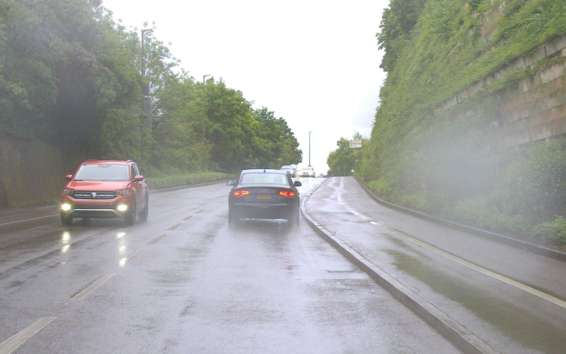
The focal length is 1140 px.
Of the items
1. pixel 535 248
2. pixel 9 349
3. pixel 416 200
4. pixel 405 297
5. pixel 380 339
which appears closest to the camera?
pixel 9 349

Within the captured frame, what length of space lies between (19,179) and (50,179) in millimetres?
3451

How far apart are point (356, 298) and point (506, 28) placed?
60.4 ft

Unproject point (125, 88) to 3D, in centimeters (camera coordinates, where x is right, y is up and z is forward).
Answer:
(-560, 311, 4044)

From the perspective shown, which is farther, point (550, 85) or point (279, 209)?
point (279, 209)

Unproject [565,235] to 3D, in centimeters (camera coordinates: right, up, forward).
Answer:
(435, -89, 1759)

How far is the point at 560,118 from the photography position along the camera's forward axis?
22.0m

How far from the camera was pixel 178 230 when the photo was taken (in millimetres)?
26257

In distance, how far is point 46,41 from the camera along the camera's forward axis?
1317 inches

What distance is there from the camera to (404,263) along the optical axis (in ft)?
55.5

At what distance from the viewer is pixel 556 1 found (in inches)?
979

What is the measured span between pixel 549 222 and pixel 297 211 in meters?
9.28

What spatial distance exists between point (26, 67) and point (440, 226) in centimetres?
1509

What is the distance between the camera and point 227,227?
2713cm

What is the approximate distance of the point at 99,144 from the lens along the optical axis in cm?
4532

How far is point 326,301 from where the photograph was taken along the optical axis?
13059mm

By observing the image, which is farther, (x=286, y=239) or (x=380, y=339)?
(x=286, y=239)

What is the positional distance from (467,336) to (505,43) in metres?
22.0

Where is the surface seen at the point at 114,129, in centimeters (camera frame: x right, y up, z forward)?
(-677, 189, 4571)

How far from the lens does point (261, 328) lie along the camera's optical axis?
35.3 ft

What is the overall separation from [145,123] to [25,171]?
63.0 feet

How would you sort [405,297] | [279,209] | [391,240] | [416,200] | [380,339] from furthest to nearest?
[416,200] > [279,209] > [391,240] > [405,297] > [380,339]

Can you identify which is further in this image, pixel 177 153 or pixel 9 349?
pixel 177 153
